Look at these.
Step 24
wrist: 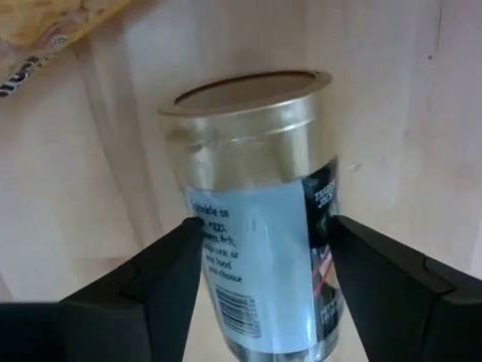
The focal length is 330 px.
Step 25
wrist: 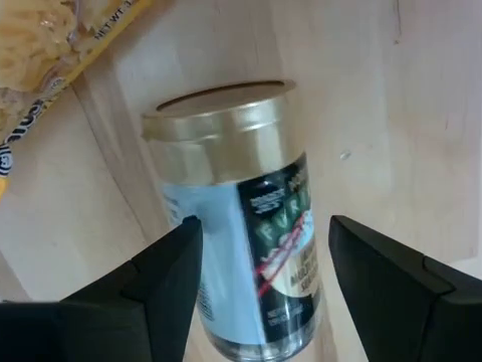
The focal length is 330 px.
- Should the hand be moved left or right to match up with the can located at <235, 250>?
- Left.
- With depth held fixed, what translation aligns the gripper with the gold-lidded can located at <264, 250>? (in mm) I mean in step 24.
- Left by 3 mm, down by 1 mm.
